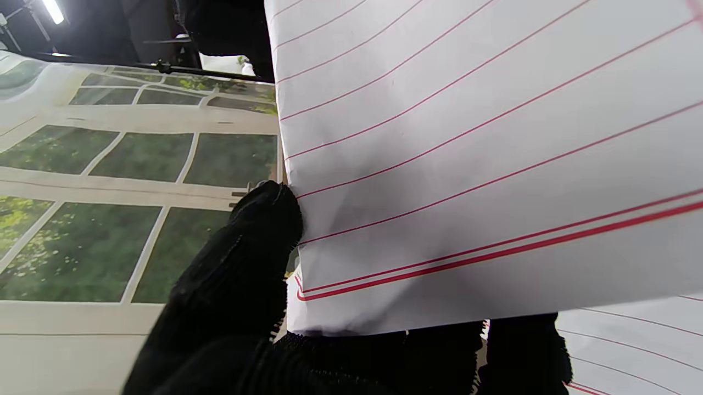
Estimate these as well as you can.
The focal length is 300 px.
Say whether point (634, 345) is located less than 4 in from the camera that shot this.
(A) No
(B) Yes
(A)
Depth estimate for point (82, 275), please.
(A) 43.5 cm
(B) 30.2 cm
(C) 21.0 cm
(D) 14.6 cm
(A)
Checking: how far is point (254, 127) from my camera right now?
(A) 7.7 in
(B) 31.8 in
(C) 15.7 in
(B)
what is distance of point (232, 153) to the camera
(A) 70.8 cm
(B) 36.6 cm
(A)
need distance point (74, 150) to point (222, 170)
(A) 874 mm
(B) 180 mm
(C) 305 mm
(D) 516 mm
(C)
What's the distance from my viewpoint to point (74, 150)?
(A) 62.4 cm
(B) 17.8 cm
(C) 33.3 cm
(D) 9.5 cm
(A)
